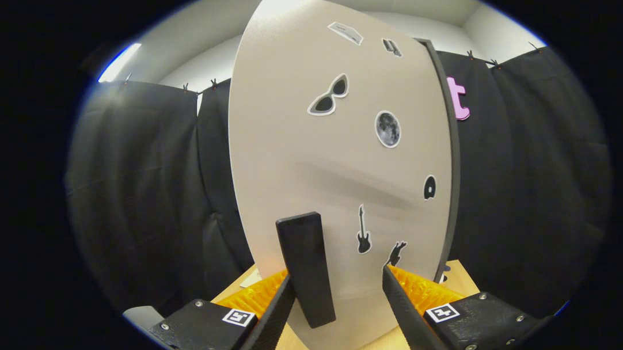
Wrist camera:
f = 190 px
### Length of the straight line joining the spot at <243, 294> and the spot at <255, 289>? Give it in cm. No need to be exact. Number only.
1

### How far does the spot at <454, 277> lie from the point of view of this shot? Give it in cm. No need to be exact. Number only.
45

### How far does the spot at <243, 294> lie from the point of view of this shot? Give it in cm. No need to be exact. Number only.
9

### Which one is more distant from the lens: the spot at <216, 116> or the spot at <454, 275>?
spot at <216, 116>

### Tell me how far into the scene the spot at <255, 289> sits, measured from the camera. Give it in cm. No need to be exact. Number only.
10

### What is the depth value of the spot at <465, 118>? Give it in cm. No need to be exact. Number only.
56

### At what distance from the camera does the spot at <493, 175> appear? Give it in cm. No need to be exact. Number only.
52

